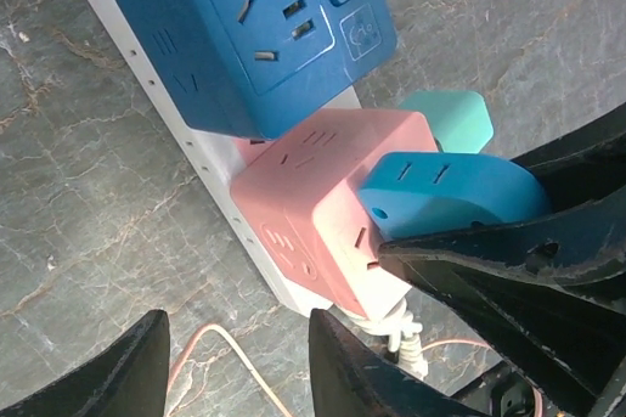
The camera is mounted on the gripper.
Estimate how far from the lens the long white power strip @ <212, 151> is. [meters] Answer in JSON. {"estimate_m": 0.217}
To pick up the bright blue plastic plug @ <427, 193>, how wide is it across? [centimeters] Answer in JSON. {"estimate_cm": 2.1}
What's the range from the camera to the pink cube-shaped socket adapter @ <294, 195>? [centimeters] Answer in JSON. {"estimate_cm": 18.5}
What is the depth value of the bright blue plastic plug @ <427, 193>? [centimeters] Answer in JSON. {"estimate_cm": 14.5}
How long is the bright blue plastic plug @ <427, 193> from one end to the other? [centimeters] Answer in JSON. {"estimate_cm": 5.0}
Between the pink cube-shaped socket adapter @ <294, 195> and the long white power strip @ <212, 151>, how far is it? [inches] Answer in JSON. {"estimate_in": 2.0}
